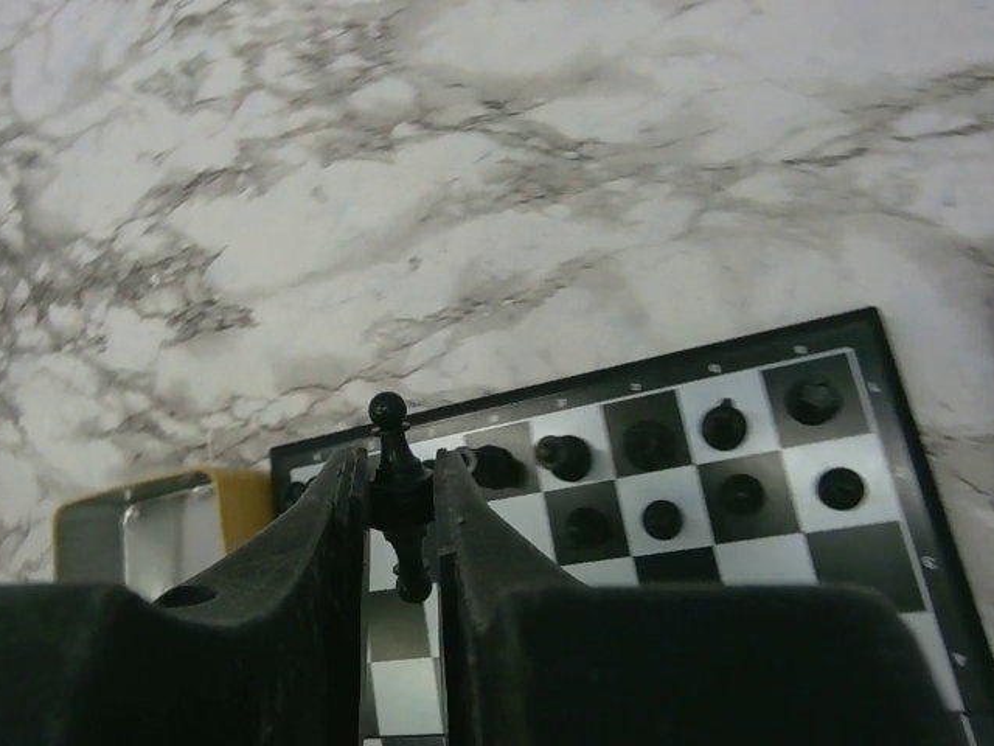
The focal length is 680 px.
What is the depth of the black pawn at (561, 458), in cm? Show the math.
True span ≈ 2.3 cm
Opposite edges: (536, 458), (590, 458)
Span in pixels = 590 - 536 = 54 px
Distance = focal length × true span / span in pixels = 680 × 2.3 / 54 = 29.0 cm
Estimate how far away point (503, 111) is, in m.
0.35
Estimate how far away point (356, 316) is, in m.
0.36
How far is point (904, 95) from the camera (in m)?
0.27
